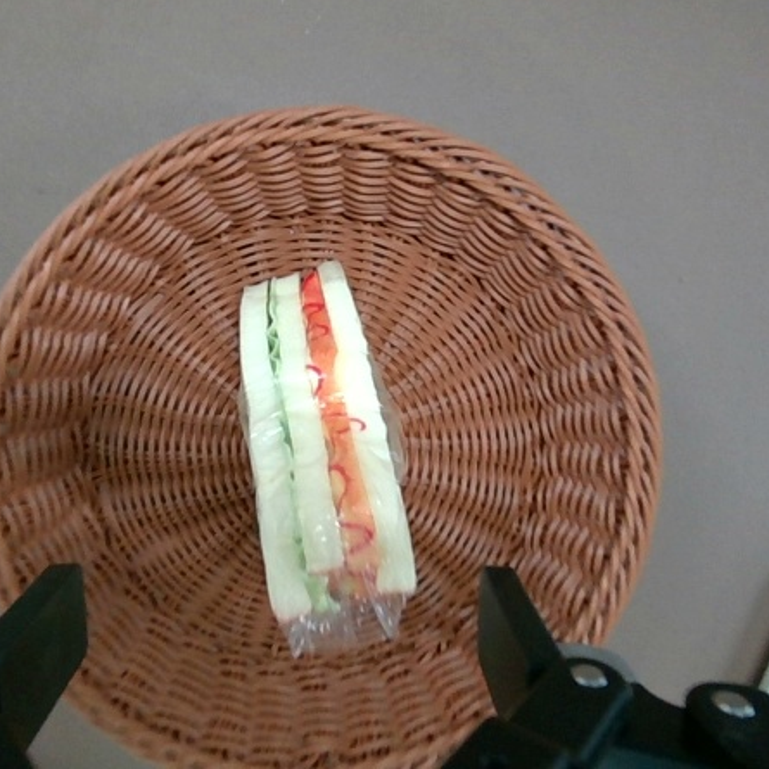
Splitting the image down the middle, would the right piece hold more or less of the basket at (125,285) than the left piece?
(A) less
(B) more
(A) less
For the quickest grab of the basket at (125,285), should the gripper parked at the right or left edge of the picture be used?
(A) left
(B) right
(A) left
